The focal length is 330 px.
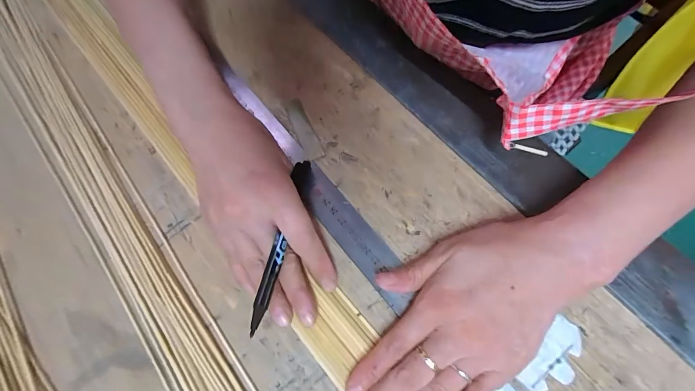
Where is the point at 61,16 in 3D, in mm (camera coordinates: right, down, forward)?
(-298, -187, 349)

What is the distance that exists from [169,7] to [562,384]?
392mm

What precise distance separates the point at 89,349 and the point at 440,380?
0.25 meters

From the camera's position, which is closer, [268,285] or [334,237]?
[268,285]

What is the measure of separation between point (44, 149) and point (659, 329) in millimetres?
499

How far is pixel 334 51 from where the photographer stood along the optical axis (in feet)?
1.06

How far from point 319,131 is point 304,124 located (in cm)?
1.5

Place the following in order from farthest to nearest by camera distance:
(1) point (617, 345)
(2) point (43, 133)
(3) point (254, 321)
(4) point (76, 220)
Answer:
1. (2) point (43, 133)
2. (4) point (76, 220)
3. (1) point (617, 345)
4. (3) point (254, 321)

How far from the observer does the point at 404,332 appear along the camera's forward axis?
0.717 feet

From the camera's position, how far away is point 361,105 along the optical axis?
30.2 centimetres

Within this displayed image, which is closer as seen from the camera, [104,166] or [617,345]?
[617,345]

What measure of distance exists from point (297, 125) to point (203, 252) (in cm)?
13.0

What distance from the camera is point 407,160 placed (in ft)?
0.91

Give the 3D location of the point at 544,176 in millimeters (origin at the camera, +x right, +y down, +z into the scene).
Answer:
(155, -15, 263)

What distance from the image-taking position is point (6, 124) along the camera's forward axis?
1.027 ft

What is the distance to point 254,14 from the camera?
346 millimetres

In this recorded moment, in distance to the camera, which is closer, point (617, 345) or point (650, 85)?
point (617, 345)

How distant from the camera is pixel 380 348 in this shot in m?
0.22

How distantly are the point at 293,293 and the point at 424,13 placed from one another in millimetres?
201

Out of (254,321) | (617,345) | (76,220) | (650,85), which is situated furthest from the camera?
(650,85)

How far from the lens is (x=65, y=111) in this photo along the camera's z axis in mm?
305

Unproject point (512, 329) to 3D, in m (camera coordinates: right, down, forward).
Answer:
(0.101, 0.083, 0.206)

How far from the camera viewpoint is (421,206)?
26.6 cm
